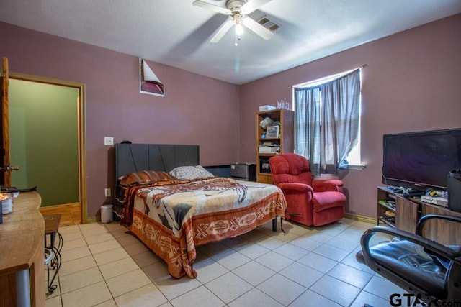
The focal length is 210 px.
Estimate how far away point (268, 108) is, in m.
4.062
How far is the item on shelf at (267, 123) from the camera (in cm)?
414.8
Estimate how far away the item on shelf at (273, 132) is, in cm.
400.4
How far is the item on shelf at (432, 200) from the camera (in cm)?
196.8
